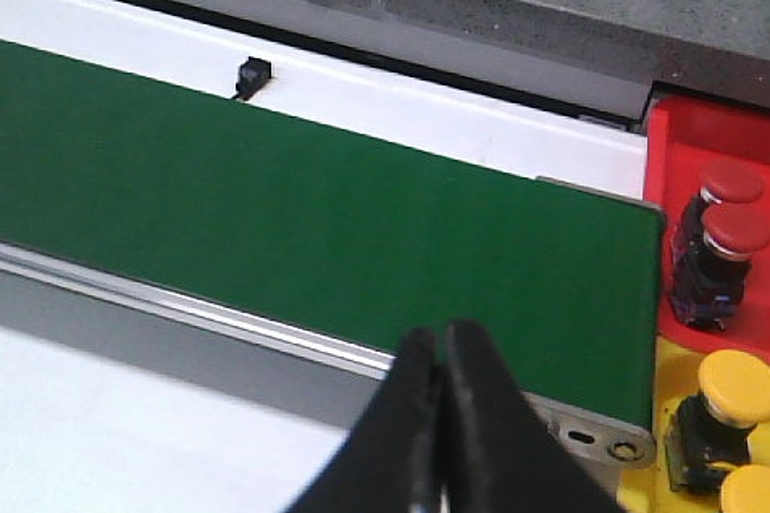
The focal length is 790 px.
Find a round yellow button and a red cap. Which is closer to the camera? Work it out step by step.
Round yellow button: at (767, 512), depth ≈ 31.7 cm
Red cap: at (730, 181), depth ≈ 47.4 cm
Depths: 31.7 < 47.4
Answer: round yellow button
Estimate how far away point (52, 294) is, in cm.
45.4
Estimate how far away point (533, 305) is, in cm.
39.6
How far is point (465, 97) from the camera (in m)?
0.65
